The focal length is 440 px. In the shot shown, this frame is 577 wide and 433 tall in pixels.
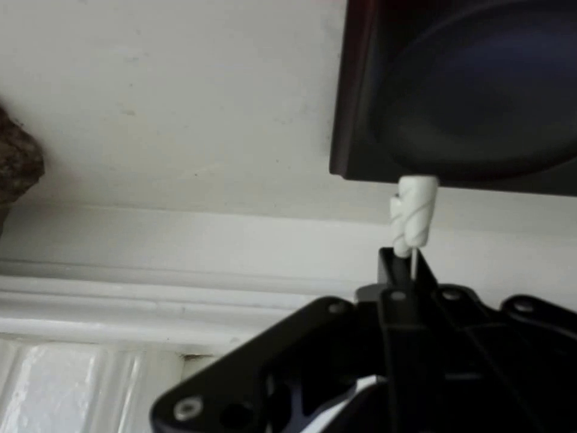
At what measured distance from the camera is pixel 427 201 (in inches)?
5.72

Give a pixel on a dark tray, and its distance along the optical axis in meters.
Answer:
[506, 97], 0.141 meters

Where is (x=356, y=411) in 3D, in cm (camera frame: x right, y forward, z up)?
(1.3, 8.7, -3.9)

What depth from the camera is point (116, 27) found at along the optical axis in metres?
0.146

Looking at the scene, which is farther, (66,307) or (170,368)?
(170,368)

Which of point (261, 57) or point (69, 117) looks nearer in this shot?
point (261, 57)

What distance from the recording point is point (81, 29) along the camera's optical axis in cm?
14.9

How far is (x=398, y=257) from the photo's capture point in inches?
6.09

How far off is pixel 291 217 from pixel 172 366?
0.115 meters

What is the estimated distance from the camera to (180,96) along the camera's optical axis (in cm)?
17.4

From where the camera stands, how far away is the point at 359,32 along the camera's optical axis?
0.128 meters

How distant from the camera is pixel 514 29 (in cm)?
11.8

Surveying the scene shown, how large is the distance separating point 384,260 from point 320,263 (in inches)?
3.83

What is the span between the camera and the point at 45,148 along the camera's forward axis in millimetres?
222

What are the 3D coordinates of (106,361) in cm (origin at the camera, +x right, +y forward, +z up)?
(-9.8, 24.8, -7.9)

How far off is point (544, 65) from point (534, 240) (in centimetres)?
15.5

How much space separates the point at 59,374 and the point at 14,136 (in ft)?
0.407

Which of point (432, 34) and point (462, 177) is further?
point (462, 177)
